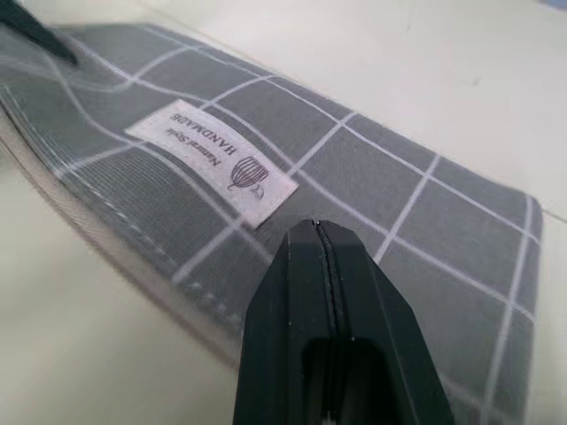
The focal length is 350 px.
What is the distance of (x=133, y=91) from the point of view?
14.1cm

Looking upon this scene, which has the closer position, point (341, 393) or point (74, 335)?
point (341, 393)

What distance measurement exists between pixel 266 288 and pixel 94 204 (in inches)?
2.31

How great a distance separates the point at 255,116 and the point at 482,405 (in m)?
0.12

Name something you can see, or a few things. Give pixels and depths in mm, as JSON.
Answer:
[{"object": "white label", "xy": [212, 161], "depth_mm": 114}]

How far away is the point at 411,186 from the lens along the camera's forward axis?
131mm

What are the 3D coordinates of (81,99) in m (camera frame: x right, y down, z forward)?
(-0.075, -0.043, 0.132)

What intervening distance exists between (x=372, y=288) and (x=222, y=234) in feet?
0.15

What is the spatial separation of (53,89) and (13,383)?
101 mm

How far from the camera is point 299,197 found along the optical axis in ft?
0.38

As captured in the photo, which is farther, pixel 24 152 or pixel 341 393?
pixel 24 152

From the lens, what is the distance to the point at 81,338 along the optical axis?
3.66 inches

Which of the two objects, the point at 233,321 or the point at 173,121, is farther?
the point at 173,121

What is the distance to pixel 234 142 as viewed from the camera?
122 mm

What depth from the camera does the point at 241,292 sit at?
8.8 cm

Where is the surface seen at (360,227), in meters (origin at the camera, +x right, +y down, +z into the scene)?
(0.026, 0.005, 0.113)

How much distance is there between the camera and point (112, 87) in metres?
0.14

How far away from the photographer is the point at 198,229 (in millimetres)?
97
